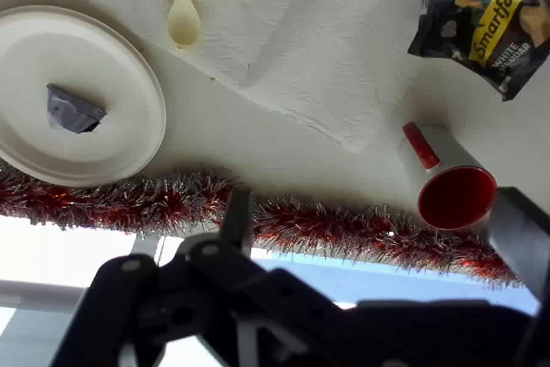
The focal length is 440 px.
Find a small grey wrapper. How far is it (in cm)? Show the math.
Position in the image: (73, 108)
Opposite edges: (47, 100), (99, 124)
Apparent size = sqrt((99 - 47)**2 + (124 - 100)**2) = 57 px
Actual size ~ 6.6 cm
Distance = focal length * actual size / apparent size = 440 * 6.6 / 57 = 50.9 cm
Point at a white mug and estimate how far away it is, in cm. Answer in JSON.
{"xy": [444, 148], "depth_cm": 50.8}
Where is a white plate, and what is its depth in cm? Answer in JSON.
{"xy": [7, 67], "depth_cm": 50.1}
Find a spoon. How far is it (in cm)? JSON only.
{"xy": [184, 22], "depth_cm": 48.3}
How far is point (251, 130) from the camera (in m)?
0.560
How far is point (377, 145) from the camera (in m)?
0.579
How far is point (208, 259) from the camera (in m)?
0.112
